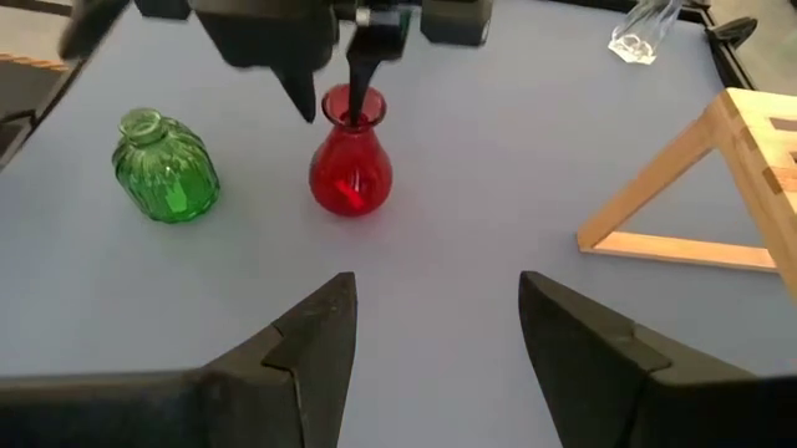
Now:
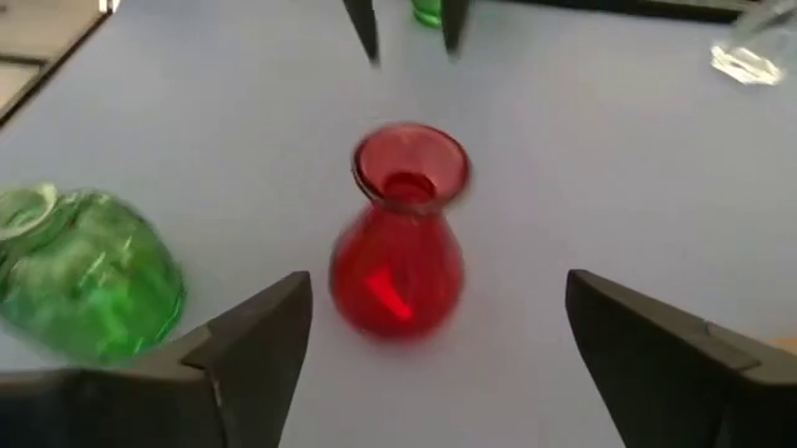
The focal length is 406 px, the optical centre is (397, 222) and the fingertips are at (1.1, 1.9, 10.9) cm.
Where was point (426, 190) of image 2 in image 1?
[363, 119]
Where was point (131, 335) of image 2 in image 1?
[190, 207]
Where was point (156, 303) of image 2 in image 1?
[204, 188]
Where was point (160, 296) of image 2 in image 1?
[206, 184]
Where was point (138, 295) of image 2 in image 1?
[195, 183]
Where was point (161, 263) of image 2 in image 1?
[208, 165]
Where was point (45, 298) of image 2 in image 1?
[150, 177]
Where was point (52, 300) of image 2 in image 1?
[153, 178]
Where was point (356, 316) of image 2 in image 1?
[326, 203]
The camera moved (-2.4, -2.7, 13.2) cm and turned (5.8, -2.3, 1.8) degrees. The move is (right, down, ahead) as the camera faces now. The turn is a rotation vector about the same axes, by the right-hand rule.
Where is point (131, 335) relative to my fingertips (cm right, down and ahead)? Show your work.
Match in image 1: (190, 207)
Lens distortion: small
Corrected for the turn = (190, 207) rotated by (-5.8, 2.3, -1.8) degrees = (210, 254)
Parallax in y = 254 - 335 = -81 px
Pixels from centre = 254 - 222 = 32 px
Depth = (focal length * move down - pixels from centre * move ahead) / parallax = (406 * (-2.7) - 32 * 13.2) / (-81) = (-1096.2 - 422.4) / (-81) = -1518.6 / (-81) = 18.7 cm
Right of the camera ≈ -12.4 cm
Down from the camera ≈ 5.3 cm
From the fingertips = (right, down, depth) - fingertips = (-12.4, 5.3, 18.7) - (1.1, 1.9, 10.9) = (-13.5, 3.4, 7.8) cm
Between the fingers? no
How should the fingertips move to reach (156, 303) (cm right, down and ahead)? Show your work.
Match in image 1: (204, 188)
Lens distortion: small
Corrected for the turn = (204, 188) rotated by (-5.8, 2.3, -1.8) degrees = (224, 235)
Parallax in x = 224 - 156 = 68 px
Pixels from centre = 224 - 397 = -173 px
Depth = (focal length * move right - pixels from centre * move ahead) / parallax = (406 * (-2.4) - (-173) * 13.2) / 68 = (-974.4 - (-2283.6)) / 68 = 1309.2 / 68 = 19.3 cm
Right of the camera ≈ -11.6 cm
Down from the camera ≈ 3.9 cm
From the fingertips = (right, down, depth) - fingertips = (-11.6, 3.9, 19.3) - (1.1, 1.9, 10.9) = (-12.7, 2.0, 8.4) cm
Between the fingers? no
